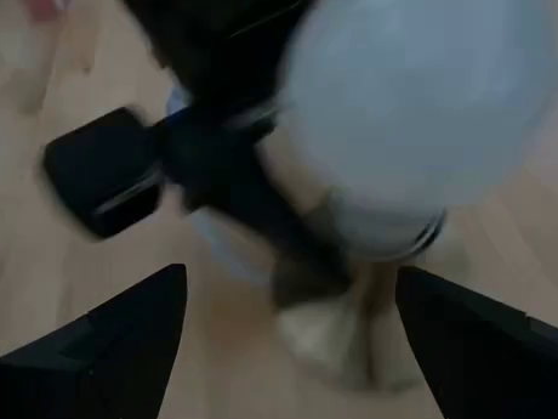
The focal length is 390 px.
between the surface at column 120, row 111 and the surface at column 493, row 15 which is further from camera The surface at column 120, row 111
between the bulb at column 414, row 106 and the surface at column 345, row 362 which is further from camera The surface at column 345, row 362
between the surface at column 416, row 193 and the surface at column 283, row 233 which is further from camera The surface at column 283, row 233
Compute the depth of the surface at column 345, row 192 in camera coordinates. Approximately 99 millimeters
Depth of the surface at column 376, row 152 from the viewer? Approximately 92 millimeters
